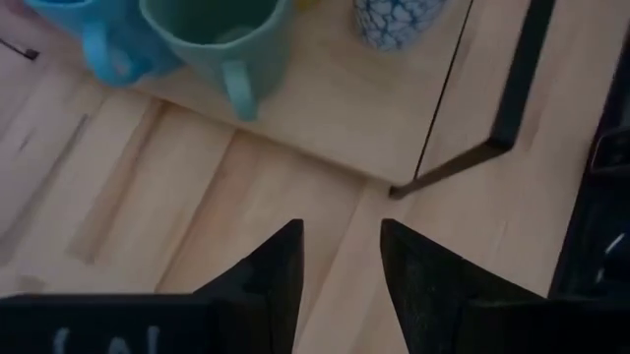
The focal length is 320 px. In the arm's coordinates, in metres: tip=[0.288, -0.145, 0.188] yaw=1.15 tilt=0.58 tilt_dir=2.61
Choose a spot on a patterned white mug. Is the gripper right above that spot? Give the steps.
Patterned white mug: at (392, 20)
Spot straight below the gripper: (314, 246)
Gap right in the image ≈ 0.050 m
Gap up in the image ≈ 0.159 m
Image right, in the arm's axes = (cos(yaw), sin(yaw)) = (cos(1.15), sin(1.15)) = (0.408, 0.913)
Image up, in the arm's axes = (-sin(yaw), cos(yaw)) = (-0.913, 0.408)
Move = gap right · image right + gap up · image up = 0.050 · (0.408, 0.913) + 0.159 · (-0.913, 0.408) = (-0.125, 0.111) m
New position = tip + move = (0.288, -0.145) + (-0.125, 0.111) = (0.163, -0.034) m
Distance to move = √((-0.125)² + 0.111²) = 0.167 m
Lined up (within 0.02 m)? 0.167 ≥ 0.02, so no
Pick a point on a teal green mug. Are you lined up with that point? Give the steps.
Teal green mug: at (239, 63)
Spot straight below the gripper: (314, 246)
Gap right in the image ≈ -0.054 m
Gap up in the image ≈ 0.105 m
Image right, in the arm's axes = (cos(yaw), sin(yaw)) = (cos(1.15), sin(1.15)) = (0.408, 0.913)
Image up, in the arm's axes = (-sin(yaw), cos(yaw)) = (-0.913, 0.408)
Move = gap right · image right + gap up · image up = -0.054 · (0.408, 0.913) + 0.105 · (-0.913, 0.408) = (-0.118, -0.006) m
New position = tip + move = (0.288, -0.145) + (-0.118, -0.006) = (0.170, -0.151) m
Distance to move = √((-0.118)² + (-0.006)²) = 0.118 m
Lined up (within 0.02 m)? 0.118 ≥ 0.02, so no
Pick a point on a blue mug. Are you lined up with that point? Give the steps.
Blue mug: at (128, 53)
Spot straight below the gripper: (314, 246)
Gap right in the image ≈ -0.143 m
Gap up in the image ≈ 0.135 m
Image right, in the arm's axes = (cos(yaw), sin(yaw)) = (cos(1.15), sin(1.15)) = (0.408, 0.913)
Image up, in the arm's axes = (-sin(yaw), cos(yaw)) = (-0.913, 0.408)
Move = gap right · image right + gap up · image up = -0.143 · (0.408, 0.913) + 0.135 · (-0.913, 0.408) = (-0.182, -0.075) m
New position = tip + move = (0.288, -0.145) + (-0.182, -0.075) = (0.106, -0.220) m
Distance to move = √((-0.182)² + (-0.075)²) = 0.197 m
Lined up (within 0.02 m)? 0.197 ≥ 0.02, so no
